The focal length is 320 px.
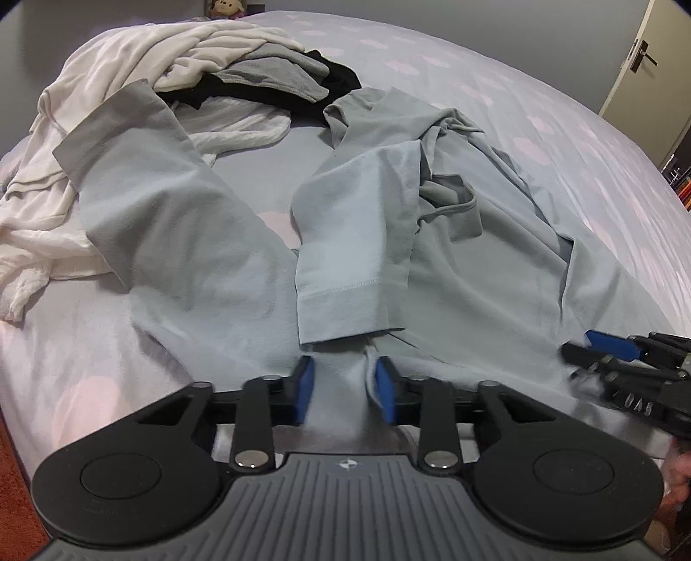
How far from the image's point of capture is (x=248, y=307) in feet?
0.57

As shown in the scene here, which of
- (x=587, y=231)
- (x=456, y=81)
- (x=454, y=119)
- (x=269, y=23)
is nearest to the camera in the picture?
(x=587, y=231)

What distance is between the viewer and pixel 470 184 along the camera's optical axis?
0.858 ft

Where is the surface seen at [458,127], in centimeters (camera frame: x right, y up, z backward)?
(13.7, 20.0, -34.7)

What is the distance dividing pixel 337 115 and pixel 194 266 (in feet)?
0.77

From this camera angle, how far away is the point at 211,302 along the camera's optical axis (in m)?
0.18

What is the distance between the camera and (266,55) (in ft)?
0.94

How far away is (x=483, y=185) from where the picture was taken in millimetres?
291

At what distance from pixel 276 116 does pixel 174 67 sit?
12.4 centimetres

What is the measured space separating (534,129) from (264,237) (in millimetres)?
570

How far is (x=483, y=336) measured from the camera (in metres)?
0.19

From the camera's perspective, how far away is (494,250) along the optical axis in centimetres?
24.9

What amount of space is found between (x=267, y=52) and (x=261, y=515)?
398 mm

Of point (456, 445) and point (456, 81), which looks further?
point (456, 81)

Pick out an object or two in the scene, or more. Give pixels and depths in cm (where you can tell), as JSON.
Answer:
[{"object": "pale blue-grey long-sleeved shirt", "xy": [453, 280], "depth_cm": 20.7}, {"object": "lilac sheet", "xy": [560, 108], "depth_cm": 68.9}, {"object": "door", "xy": [648, 65]}]

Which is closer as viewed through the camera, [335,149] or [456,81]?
[335,149]

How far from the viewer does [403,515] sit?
0.05 metres

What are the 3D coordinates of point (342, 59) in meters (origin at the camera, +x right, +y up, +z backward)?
(-0.009, 0.421, -0.484)
